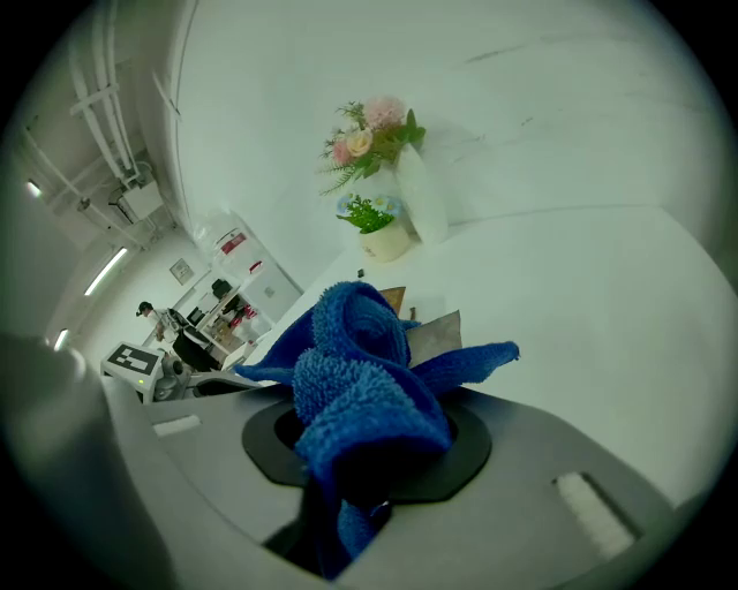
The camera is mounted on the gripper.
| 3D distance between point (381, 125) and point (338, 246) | 18.2 in |
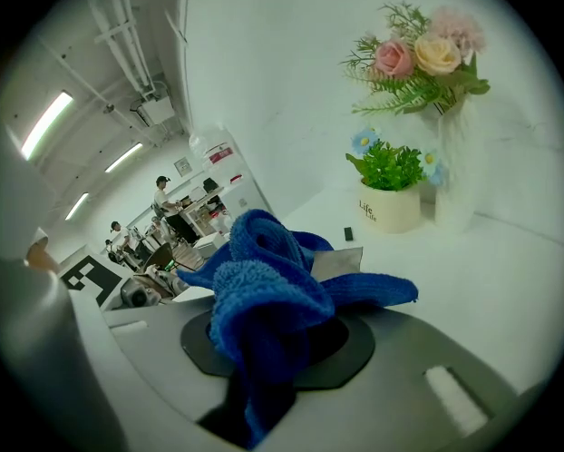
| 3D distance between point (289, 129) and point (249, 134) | 13.5 in |
